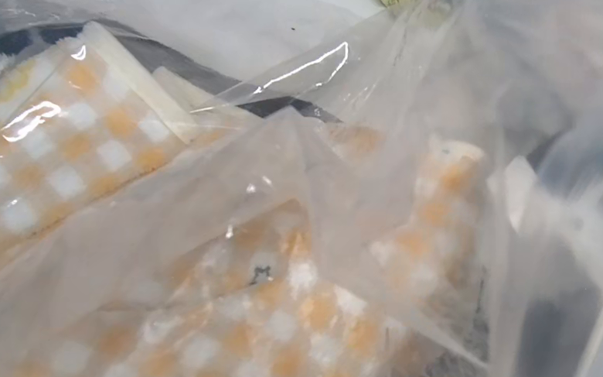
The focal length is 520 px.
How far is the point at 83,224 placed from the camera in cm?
26.4

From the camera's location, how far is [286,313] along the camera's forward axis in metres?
0.234

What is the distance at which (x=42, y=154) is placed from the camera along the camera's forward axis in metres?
0.274

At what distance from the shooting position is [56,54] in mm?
279

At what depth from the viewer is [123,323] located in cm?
24.8

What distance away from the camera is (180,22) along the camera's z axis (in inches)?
16.90

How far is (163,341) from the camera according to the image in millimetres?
240

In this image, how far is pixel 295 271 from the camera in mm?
244

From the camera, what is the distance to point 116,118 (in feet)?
0.908

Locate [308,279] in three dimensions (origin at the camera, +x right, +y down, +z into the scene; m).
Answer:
(0.004, 0.039, 0.240)
